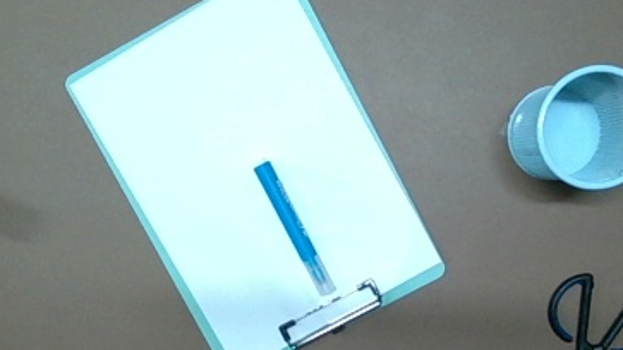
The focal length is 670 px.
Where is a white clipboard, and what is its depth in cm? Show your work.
Position in the image: (235, 84)
Opposite edges: (173, 18), (339, 326)
Size in pixels = sqrt((339 - 173)^2 + (326 - 18)^2) = 350 px
Actual size: about 30.6 cm
Depth = focal length * actual size / size in pixels = 670 * 30.6 / 350 = 58.6 cm
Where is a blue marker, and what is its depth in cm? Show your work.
Position in the image: (266, 172)
Opposite edges: (261, 164), (329, 295)
Size in pixels = sqrt((329 - 261)^2 + (295 - 164)^2) = 148 px
Actual size: about 13.0 cm
Depth = focal length * actual size / size in pixels = 670 * 13.0 / 148 = 58.9 cm
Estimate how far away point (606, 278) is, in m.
0.591
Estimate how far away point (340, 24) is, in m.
0.572
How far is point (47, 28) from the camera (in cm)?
57.7
